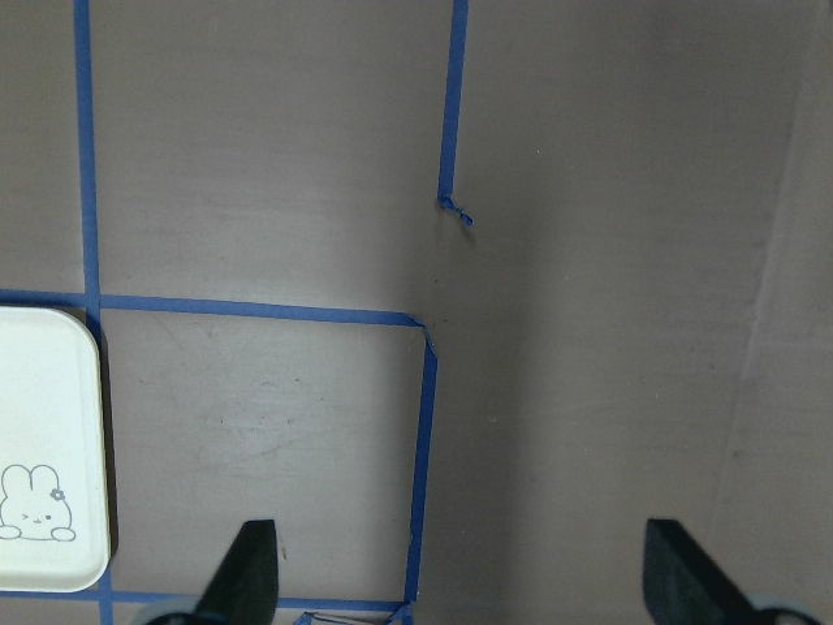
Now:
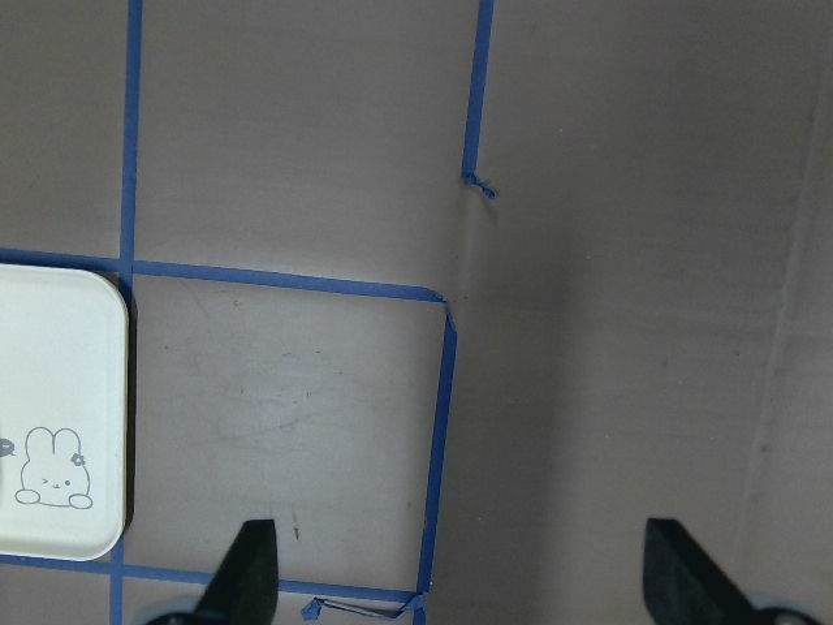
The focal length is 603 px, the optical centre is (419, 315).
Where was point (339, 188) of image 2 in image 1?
[311, 214]
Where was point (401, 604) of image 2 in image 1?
[389, 613]
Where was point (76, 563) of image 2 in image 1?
[63, 594]
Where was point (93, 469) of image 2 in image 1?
[73, 503]
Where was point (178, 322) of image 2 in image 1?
[152, 355]
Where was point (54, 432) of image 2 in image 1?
[30, 469]
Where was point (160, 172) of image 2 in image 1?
[122, 203]
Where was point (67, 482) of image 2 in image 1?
[47, 516]
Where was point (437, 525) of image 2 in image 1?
[423, 539]
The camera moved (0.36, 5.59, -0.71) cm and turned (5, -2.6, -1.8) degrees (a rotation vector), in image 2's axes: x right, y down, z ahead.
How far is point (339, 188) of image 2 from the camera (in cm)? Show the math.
Same point in image 1: (311, 214)
Lens distortion: small
Corrected for the turn = (311, 214) rotated by (-5, 2.6, 1.8) degrees = (342, 265)
Parallax in y = 265 − 188 = 77 px
Pixels from centre = 265 − 315 = -50 px
Depth = (focal length × move down − pixels from centre × move ahead) ÷ parallax = (603 × 5.59 − (-50) × (-0.71)) ÷ 77 = (3370.77 − 35.5) ÷ 77 = 3335.27 ÷ 77 = 43.3 cm
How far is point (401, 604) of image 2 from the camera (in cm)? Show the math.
Same point in image 1: (389, 613)
Lens distortion: small
Corrected for the turn = (389, 613) rotated by (-5, 2.6, 1.8) degrees = (405, 680)
Parallax in y = 680 − 604 = 76 px
Pixels from centre = 680 − 315 = 365 px
Depth = (focal length × move down − pixels from centre × move ahead) ÷ parallax = (603 × 5.59 − 365 × (-0.71)) ÷ 76 = (3370.77 − (-259.15)) ÷ 76 = 3629.92 ÷ 76 = 47.8 cm
